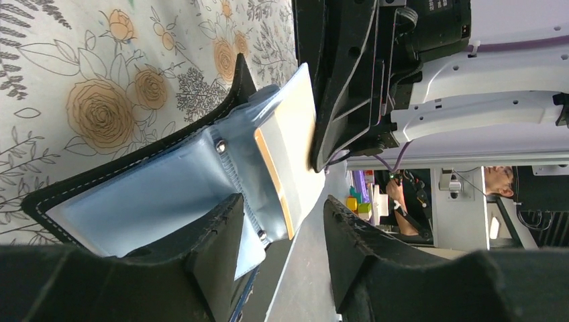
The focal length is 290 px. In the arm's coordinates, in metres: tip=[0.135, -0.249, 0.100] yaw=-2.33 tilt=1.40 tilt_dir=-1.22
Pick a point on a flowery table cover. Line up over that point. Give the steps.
Flowery table cover: at (117, 66)
Where the gripper would land: (275, 200)
Offset right in the picture ≈ -0.033 m
Offset up in the picture ≈ 0.078 m
Picture right, in the arm's axes = (cos(yaw), sin(yaw)) = (cos(-2.33), sin(-2.33)) = (-0.688, -0.725)
Picture up, in the arm's axes = (-sin(yaw), cos(yaw)) = (0.725, -0.688)
Move = offset right × picture right + offset up × picture up = -0.033 × (-0.688, -0.725) + 0.078 × (0.725, -0.688) = (0.079, -0.030) m
Target = tip + move = (0.135, -0.249) + (0.079, -0.030) = (0.214, -0.279) m
Length of the move = √(0.079² + (-0.030)²) = 0.085 m
Lined up before the move (within 0.02 m)? 0.085 ≥ 0.02, so no
